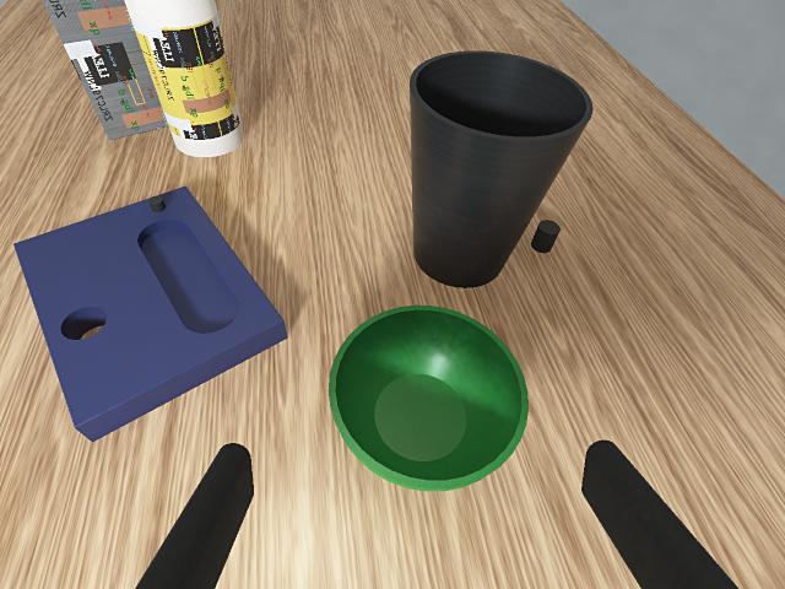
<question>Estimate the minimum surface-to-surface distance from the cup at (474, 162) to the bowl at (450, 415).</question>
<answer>42 millimetres</answer>
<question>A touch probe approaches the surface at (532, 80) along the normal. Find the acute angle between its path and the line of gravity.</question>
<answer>83 degrees</answer>
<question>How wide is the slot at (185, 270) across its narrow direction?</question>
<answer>29 millimetres</answer>
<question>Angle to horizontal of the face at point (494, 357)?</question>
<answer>77 degrees</answer>
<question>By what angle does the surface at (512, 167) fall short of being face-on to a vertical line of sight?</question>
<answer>83 degrees</answer>
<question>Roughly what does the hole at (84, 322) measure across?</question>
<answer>21 millimetres</answer>
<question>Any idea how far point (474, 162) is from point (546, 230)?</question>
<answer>115 millimetres</answer>
